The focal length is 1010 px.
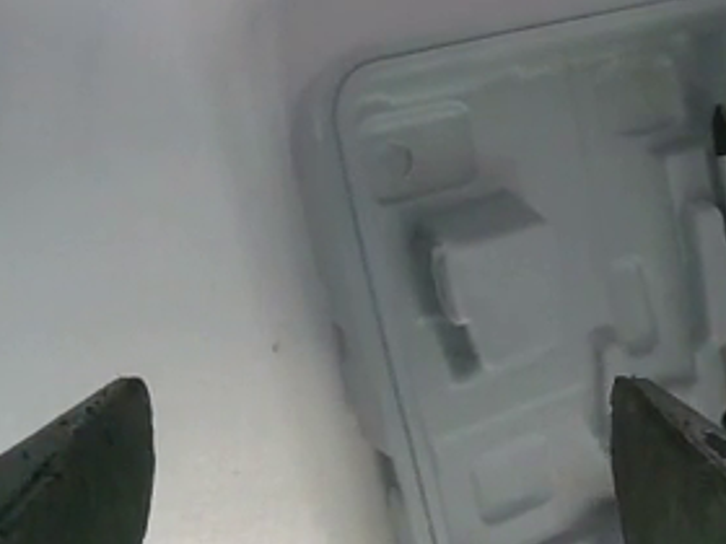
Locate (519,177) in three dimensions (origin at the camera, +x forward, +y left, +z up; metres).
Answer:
(0.224, -0.035, 0.021)

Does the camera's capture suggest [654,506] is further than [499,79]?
No

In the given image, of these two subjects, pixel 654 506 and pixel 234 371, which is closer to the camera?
pixel 654 506

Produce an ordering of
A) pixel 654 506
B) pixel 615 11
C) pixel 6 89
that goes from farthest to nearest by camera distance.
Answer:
1. pixel 615 11
2. pixel 6 89
3. pixel 654 506

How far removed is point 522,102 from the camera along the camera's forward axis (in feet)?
0.733

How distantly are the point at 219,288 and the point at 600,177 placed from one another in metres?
0.093

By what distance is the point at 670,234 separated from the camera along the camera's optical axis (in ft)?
0.786

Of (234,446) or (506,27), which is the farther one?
(506,27)

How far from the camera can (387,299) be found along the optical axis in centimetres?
20.3

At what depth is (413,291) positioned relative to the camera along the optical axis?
0.690 ft

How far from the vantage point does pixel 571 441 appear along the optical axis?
23.2 cm

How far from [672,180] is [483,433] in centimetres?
7.6

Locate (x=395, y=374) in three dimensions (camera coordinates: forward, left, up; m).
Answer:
(0.199, -0.007, -0.020)

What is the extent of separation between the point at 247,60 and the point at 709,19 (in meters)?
0.108

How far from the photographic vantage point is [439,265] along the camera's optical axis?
0.204m

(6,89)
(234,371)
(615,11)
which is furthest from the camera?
(615,11)

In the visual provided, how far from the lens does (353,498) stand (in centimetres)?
21.6

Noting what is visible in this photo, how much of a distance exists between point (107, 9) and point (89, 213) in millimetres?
38

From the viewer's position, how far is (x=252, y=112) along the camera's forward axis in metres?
0.203

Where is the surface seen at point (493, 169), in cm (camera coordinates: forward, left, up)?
(22.1, -2.9, 2.2)

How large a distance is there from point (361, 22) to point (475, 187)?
43mm

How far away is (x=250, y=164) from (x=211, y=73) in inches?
0.76

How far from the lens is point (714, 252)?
0.236 meters
